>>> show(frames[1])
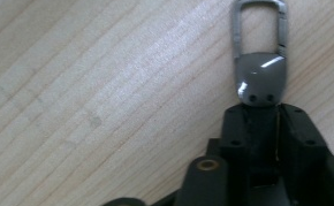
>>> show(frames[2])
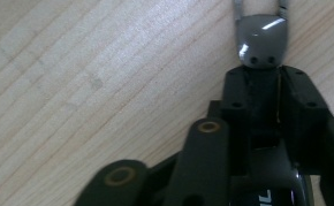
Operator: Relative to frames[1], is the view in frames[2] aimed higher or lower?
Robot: Lower.
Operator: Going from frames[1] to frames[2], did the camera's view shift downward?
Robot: Yes.
